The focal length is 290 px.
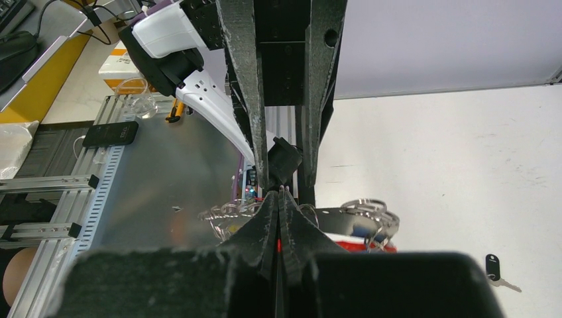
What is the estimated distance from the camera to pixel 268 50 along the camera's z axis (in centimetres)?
18.7

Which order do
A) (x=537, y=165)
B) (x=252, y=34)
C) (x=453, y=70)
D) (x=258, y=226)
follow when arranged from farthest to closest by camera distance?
(x=453, y=70), (x=537, y=165), (x=252, y=34), (x=258, y=226)

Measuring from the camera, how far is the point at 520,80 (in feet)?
2.572

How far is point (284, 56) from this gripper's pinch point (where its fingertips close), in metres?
0.097

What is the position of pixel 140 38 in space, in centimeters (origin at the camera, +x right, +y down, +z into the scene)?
(-20.7, -18.0, 41.6)

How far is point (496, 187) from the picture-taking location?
1.979 ft

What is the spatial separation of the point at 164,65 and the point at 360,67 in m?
0.502

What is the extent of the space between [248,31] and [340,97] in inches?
26.93

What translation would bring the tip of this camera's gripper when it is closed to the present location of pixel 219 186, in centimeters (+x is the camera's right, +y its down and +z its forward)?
(-14.5, 4.1, 52.5)

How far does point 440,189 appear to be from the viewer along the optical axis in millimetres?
614

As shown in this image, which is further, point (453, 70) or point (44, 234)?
point (453, 70)

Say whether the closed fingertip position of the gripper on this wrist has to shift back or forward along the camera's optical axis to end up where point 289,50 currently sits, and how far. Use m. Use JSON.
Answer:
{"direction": "forward", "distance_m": 0.037}

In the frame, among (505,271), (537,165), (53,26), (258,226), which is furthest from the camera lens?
(537,165)

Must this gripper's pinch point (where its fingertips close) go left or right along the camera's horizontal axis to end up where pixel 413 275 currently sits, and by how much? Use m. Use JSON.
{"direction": "right", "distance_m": 0.016}

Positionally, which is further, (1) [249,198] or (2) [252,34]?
(1) [249,198]

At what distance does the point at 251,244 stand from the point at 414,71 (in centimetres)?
81.8

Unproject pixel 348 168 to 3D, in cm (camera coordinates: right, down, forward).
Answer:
(15.4, 1.7, 66.3)

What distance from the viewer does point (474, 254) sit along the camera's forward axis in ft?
1.765

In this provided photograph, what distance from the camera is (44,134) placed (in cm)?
195.4

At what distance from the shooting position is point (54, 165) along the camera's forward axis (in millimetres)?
1797

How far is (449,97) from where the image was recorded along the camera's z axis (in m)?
0.745

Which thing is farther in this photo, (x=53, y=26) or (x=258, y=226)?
(x=53, y=26)

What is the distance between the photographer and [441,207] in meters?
0.592

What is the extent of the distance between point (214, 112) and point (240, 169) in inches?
8.47

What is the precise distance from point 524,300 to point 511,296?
1.8 centimetres

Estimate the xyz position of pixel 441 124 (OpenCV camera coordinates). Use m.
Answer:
(0.396, -0.092, 0.702)

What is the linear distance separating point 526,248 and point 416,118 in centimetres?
35.2
